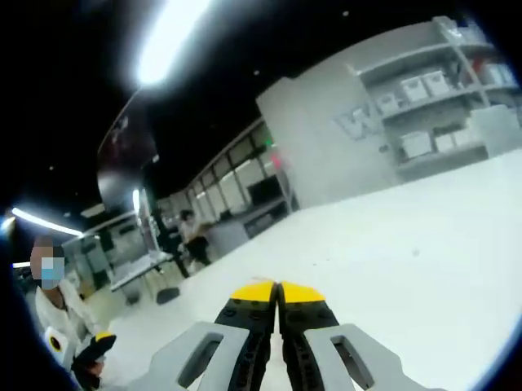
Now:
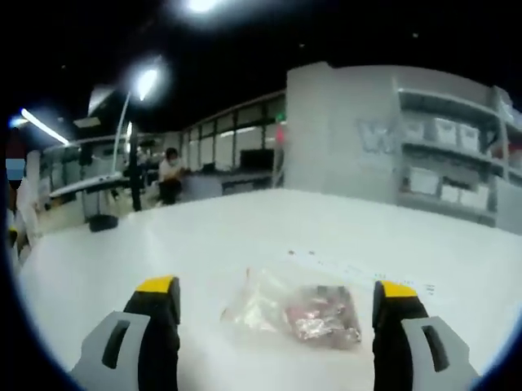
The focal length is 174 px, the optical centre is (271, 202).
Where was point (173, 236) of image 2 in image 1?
[231, 284]
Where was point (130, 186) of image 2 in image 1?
[175, 259]
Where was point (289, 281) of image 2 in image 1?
[317, 282]
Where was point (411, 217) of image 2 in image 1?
[405, 194]
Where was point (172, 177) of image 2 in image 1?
[196, 235]
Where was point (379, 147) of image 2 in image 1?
[365, 132]
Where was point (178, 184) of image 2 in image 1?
[203, 239]
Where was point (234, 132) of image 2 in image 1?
[233, 172]
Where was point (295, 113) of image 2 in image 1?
[279, 133]
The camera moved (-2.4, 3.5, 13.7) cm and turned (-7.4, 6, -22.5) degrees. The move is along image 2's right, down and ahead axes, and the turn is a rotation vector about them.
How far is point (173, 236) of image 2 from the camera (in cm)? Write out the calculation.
In image 1: (231, 284)
Lens distortion: too large to triangulate
Estimated depth ~ 33.2 cm
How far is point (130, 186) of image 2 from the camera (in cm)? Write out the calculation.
In image 1: (175, 259)
Lens distortion: too large to triangulate
Estimated depth ~ 48.4 cm
